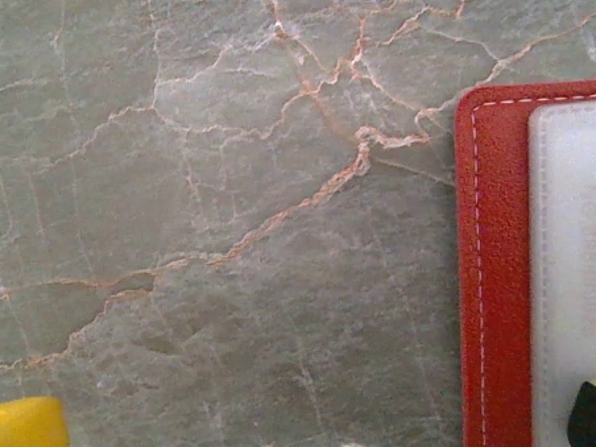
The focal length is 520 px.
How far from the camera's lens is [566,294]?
9.6 centimetres

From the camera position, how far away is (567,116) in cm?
9.3

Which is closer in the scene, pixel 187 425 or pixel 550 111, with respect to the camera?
pixel 550 111

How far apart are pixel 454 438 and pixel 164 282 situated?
6.9 centimetres

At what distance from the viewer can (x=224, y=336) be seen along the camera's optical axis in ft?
0.367

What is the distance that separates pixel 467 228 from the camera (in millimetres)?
100

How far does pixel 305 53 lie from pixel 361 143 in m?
0.022

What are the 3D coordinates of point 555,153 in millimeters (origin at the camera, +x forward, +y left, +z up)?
(93, -47, 13)

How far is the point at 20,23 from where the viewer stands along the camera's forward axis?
0.117 m

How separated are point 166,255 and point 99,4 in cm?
5.7

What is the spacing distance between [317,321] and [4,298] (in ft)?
0.239

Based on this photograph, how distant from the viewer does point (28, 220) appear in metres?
0.119

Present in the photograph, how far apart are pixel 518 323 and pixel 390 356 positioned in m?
0.026

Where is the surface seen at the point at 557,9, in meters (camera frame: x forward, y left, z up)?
(0.097, -0.050, 0.041)

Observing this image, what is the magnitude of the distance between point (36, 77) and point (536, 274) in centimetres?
11.4

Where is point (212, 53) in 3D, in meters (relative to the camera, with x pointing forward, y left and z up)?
(0.109, 0.018, 0.036)

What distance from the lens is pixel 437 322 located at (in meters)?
0.104

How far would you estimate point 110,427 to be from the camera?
11.8 centimetres

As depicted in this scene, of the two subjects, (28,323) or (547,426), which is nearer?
(547,426)

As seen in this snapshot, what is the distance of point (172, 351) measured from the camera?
0.114 meters
